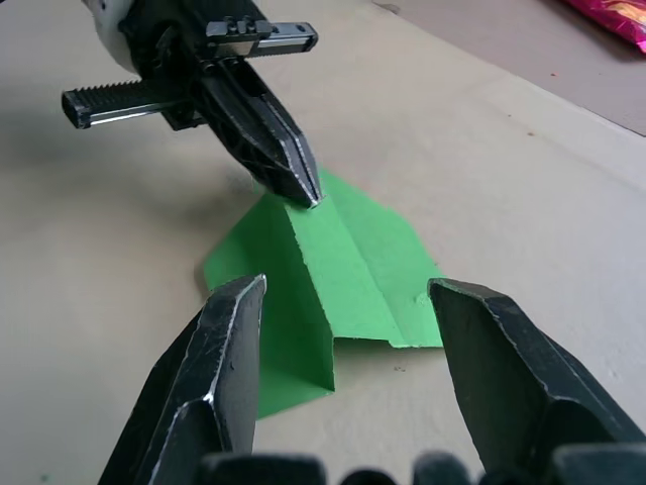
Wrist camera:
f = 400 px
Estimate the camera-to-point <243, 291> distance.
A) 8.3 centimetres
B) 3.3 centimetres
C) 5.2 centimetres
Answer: A) 8.3 centimetres
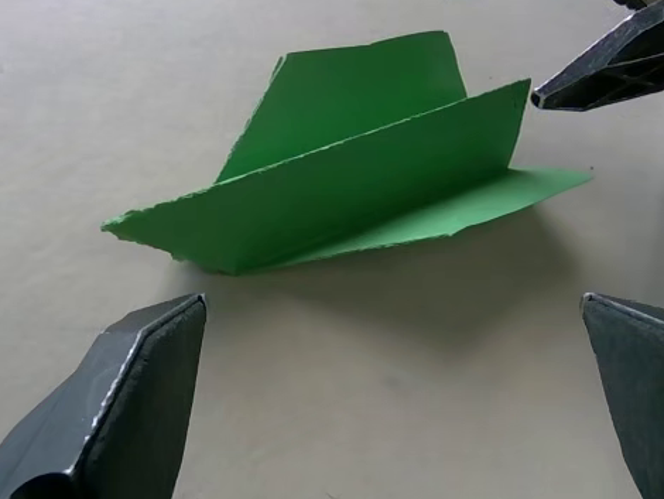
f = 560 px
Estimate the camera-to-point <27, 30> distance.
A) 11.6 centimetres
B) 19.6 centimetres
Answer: B) 19.6 centimetres
